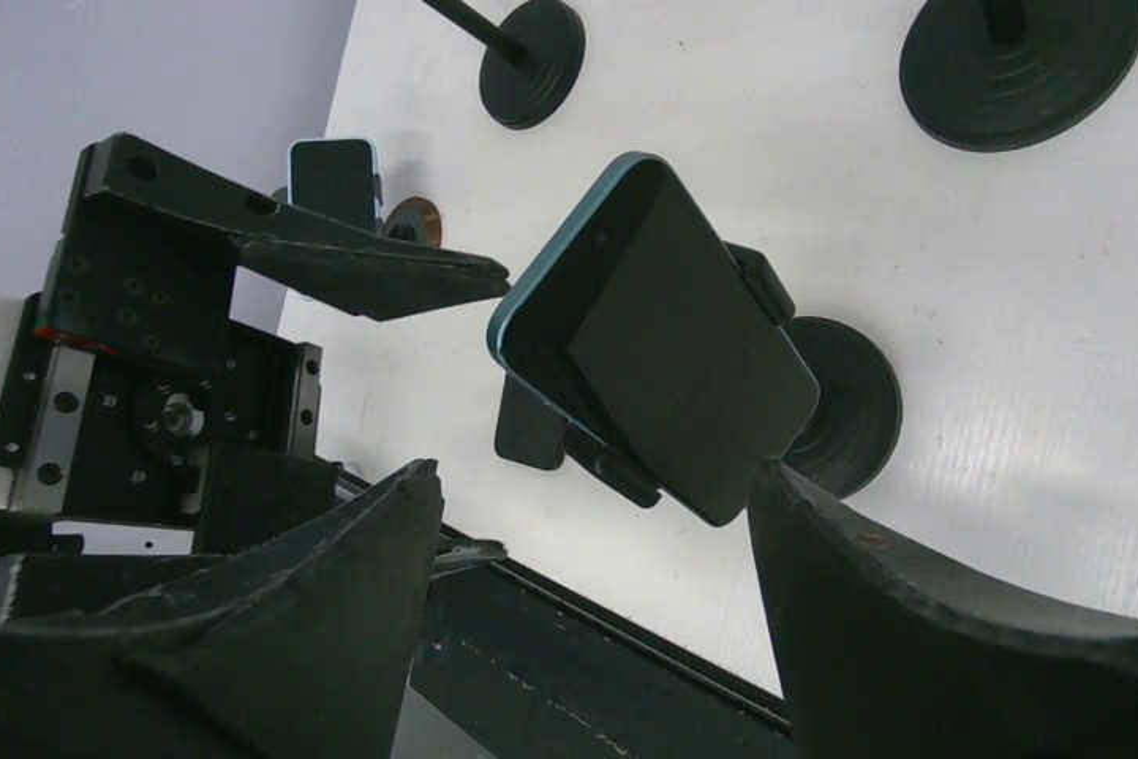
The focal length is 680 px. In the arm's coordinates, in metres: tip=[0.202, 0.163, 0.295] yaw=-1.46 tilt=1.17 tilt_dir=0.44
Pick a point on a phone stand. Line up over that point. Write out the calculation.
Phone stand: at (1015, 64)
Spot straight below the gripper: (915, 489)
Error right in the image: about 0.069 m
Error up in the image: about 0.218 m
Image right, in the arm's axes = (cos(yaw), sin(yaw)) = (cos(-1.46), sin(-1.46)) = (0.111, -0.994)
Image up, in the arm's axes = (-sin(yaw), cos(yaw)) = (0.994, 0.111)
Move = error right * image right + error up * image up = 0.069 * (0.111, -0.994) + 0.218 * (0.994, 0.111) = (0.224, -0.044) m
Target = tip + move = (0.202, 0.163) + (0.224, -0.044) = (0.426, 0.119) m
Distance to move = sqrt(0.224^2 + (-0.044)^2) = 0.228 m
Lined up already (within 0.02 m)? 0.228 >= 0.02, so no
